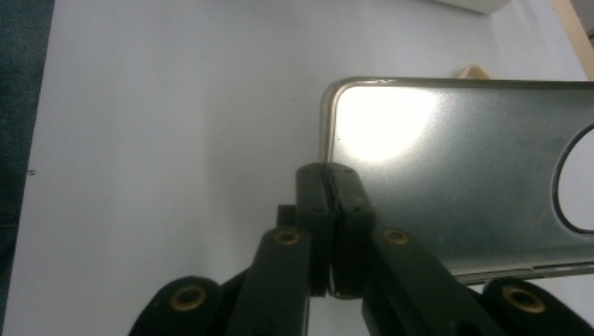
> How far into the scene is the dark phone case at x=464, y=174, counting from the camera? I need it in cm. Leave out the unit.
10.8
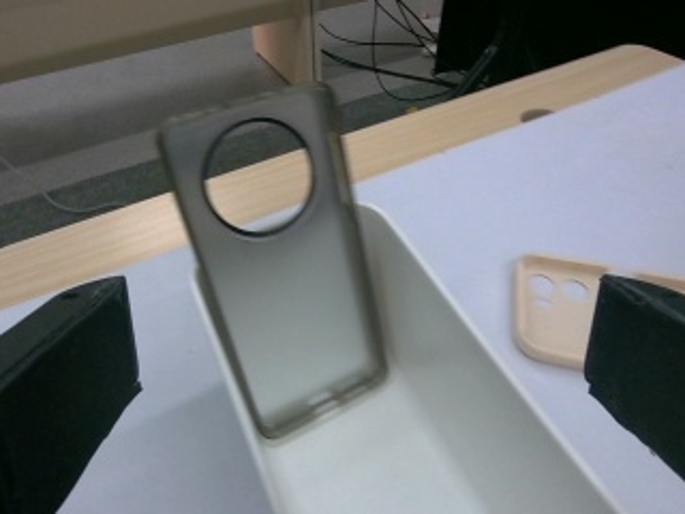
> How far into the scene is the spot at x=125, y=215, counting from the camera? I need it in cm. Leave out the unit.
40.9
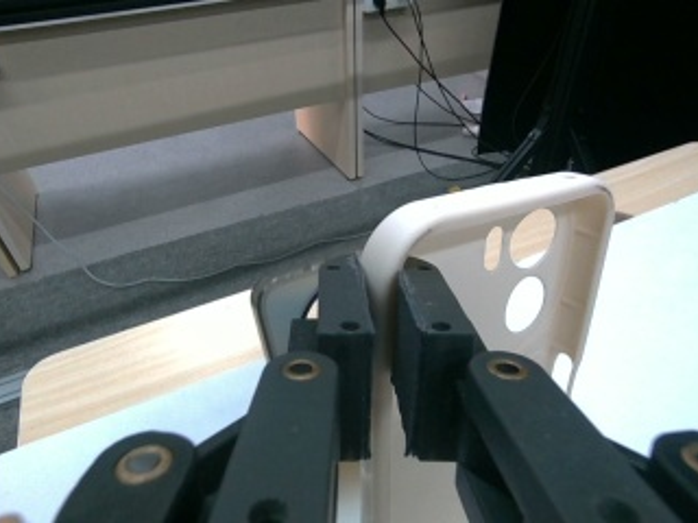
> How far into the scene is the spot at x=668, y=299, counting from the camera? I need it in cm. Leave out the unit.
37.1
